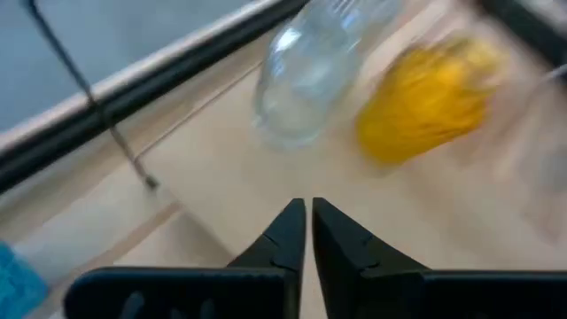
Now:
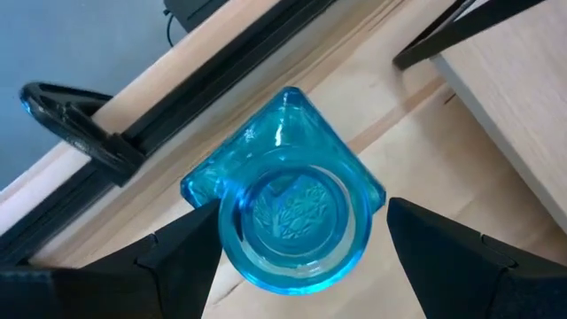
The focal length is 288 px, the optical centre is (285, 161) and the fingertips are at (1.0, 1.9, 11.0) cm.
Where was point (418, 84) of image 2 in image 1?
[166, 201]
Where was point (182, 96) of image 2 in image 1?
out of view
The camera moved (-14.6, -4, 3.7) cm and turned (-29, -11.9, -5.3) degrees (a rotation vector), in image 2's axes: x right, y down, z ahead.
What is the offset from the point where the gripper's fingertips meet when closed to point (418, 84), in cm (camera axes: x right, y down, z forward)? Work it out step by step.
Same point in image 1: (166, 201)
Lens distortion: small
With the camera's turn undone = (166, 201) rotated by (29, 11.9, 5.3) degrees = (231, 43)
Shift in x = 231 − 418 = -187 px
Pixels from centre = 231 − 285 = -54 px
Depth = (focal length × move right − pixels from centre × move ahead) ÷ shift = (288 × (-14.6) − (-54) × 3.7) ÷ (-187) = (-4204.8 − (-199.8)) ÷ (-187) = -4005 ÷ (-187) = 21.4 cm
Right of the camera = (x − centre x) × depth ÷ focal length = (418 − 285) × 21.4 ÷ 288 = 9.9 cm
Down from the camera = (y − centre y) × depth ÷ focal length = (84 − 161) × 21.4 ÷ 288 = -5.7 cm
Offset = (right, down, depth) − fingertips = (9.9, -5.7, 21.4) − (1.0, 1.9, 11.0) = (8.9, -7.6, 10.4) cm
Would closing now pinch that exact spot? no
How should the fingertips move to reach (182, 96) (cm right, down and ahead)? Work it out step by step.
Same point in image 1: out of view, so can't triangulate
Estimated depth ≈ 18.4 cm
Right of the camera = (x − centre x) × depth ÷ focal length = (182 − 285) × 18.4 ÷ 288 = -6.6 cm
Down from the camera = (y − centre y) × depth ÷ focal length = (96 − 161) × 18.4 ÷ 288 = -4.2 cm
Offset = (right, down, depth) − fingertips = (-6.6, -4.2, 18.4) − (1.0, 1.9, 11.0) = (-7.6, -6.1, 7.4) cm
Would closing now pinch that exact spot? no
